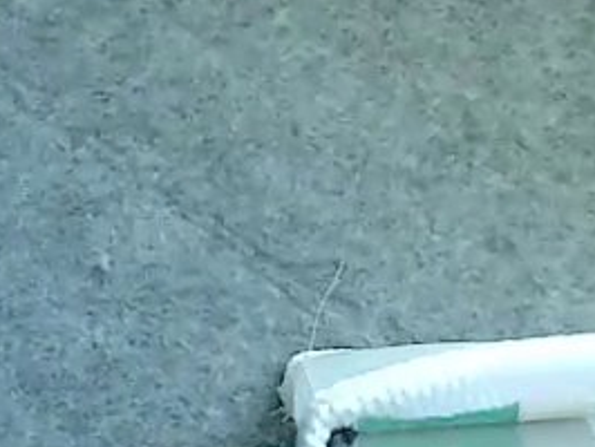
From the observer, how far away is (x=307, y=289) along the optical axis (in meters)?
0.35

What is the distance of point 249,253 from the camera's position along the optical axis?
1.169 ft

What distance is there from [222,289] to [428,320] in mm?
73

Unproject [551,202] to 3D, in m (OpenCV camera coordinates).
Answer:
(0.095, -0.008, 0.377)

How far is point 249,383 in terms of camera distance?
1.095 ft

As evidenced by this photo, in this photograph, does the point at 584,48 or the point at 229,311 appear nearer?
the point at 229,311

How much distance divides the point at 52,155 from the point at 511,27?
0.19 m

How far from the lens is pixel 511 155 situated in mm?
385

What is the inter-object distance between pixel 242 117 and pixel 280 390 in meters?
0.11

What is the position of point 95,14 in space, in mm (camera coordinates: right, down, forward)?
(-77, -79, 397)

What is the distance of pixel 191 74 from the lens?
38.8 cm

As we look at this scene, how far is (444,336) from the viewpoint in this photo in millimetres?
348

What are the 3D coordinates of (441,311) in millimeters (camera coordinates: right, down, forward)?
(51, 31, 352)

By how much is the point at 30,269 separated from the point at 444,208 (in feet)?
0.49

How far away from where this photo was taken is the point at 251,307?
347 mm

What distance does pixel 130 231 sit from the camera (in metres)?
0.36

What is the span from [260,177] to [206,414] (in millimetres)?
92

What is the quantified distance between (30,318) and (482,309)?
0.15 meters

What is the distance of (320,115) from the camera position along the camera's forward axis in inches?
15.18

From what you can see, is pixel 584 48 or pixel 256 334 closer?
pixel 256 334
